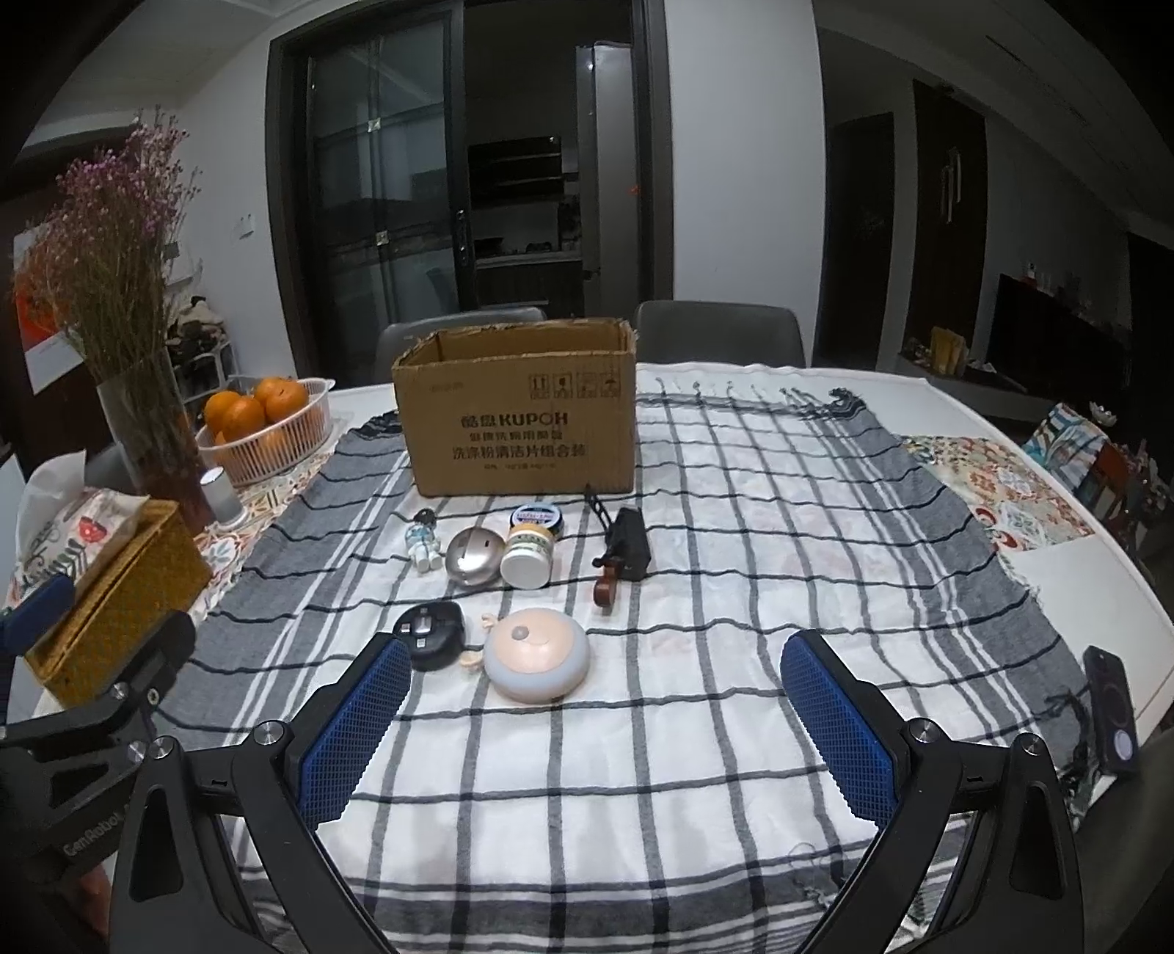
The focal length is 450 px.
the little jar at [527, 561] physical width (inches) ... 1.5
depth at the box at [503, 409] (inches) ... 15.9
